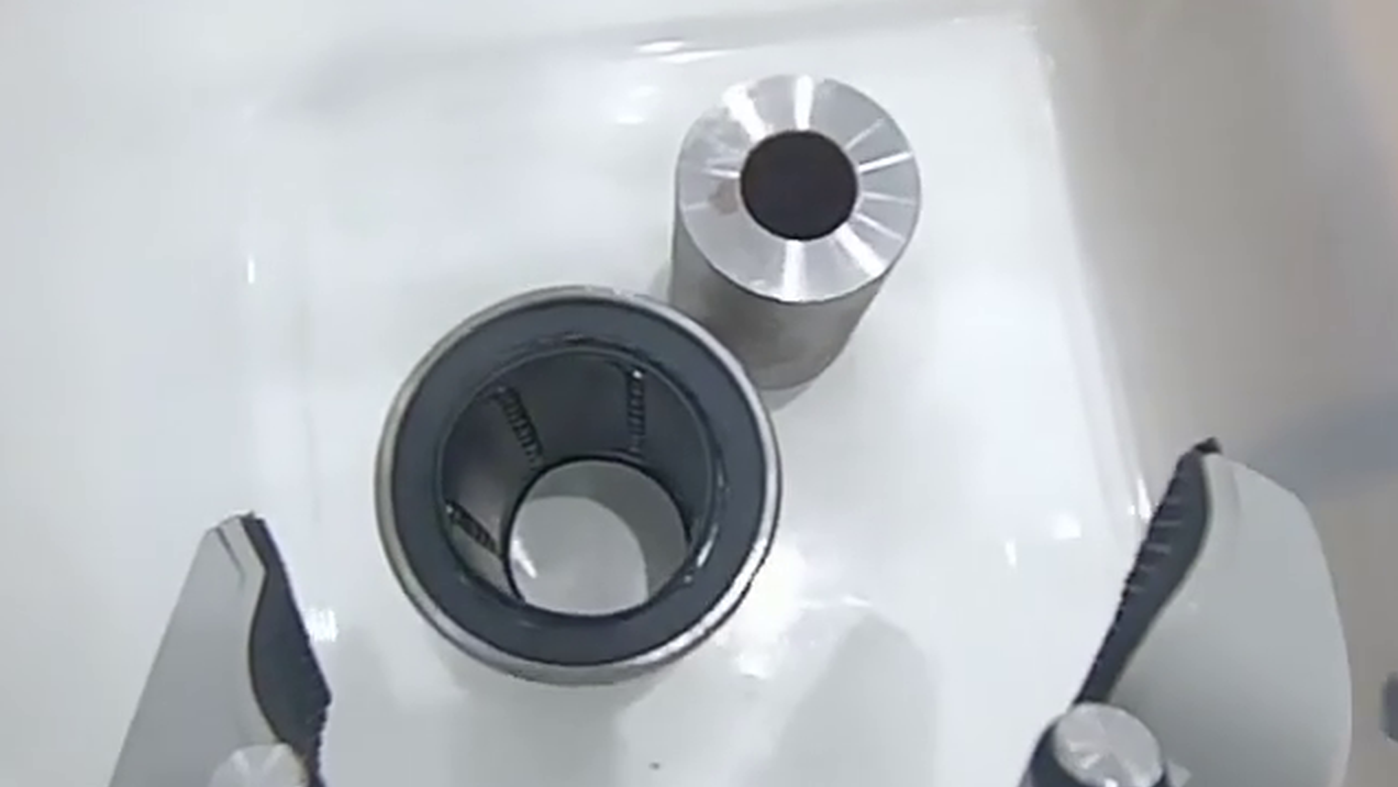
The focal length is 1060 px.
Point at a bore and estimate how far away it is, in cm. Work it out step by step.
Position in the image: (790, 229)
Edge pixels: (739, 184), (858, 184)
Size in the image = 858 − 739 = 119 px
Actual size ≈ 1.8 cm
Distance = focal length × actual size ÷ size in the image = 1060 × 1.8 ÷ 119 = 16.0 cm
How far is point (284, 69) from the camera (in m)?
0.210
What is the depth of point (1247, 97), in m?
0.165
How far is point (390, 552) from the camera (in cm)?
13.1
